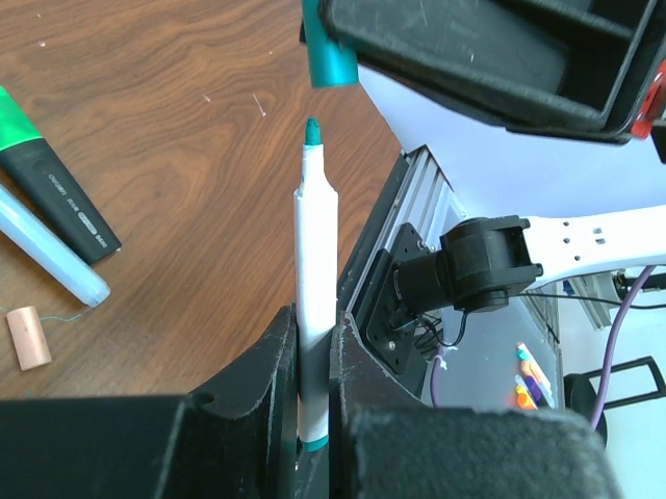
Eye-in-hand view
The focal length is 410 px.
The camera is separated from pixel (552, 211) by 0.671 m.
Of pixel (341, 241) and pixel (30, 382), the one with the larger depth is pixel (341, 241).
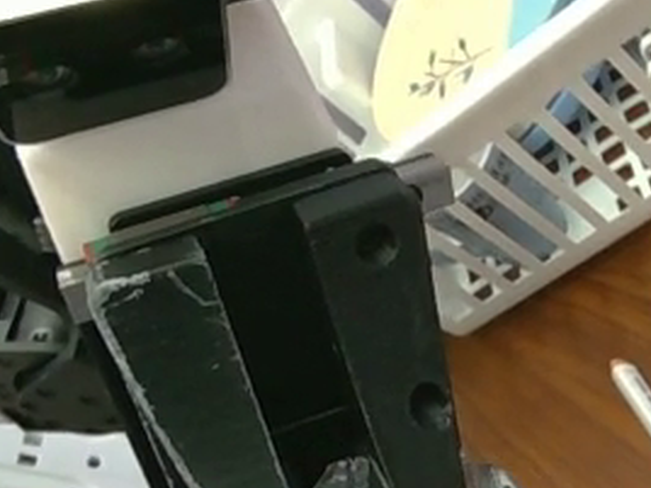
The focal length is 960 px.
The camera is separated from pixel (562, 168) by 0.551 m.
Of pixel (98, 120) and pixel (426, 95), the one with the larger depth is pixel (426, 95).
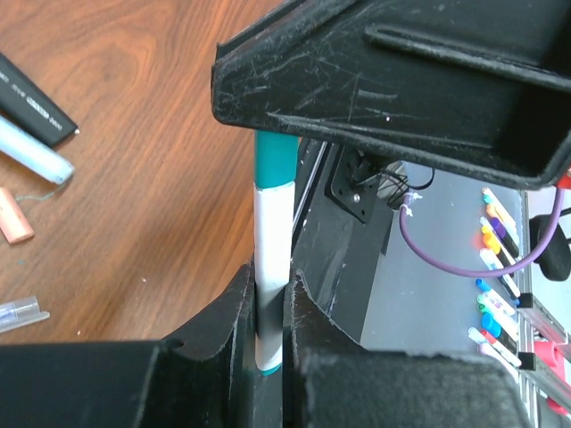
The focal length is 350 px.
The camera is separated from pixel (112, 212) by 0.238 m.
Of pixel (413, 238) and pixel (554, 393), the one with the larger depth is pixel (554, 393).
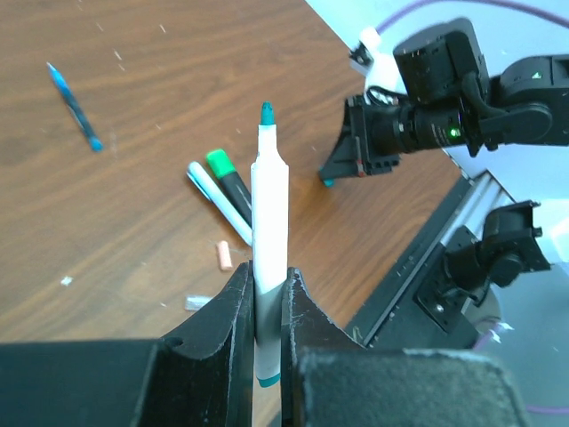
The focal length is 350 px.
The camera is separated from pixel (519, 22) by 0.565 m.
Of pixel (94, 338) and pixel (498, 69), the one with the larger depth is pixel (498, 69).
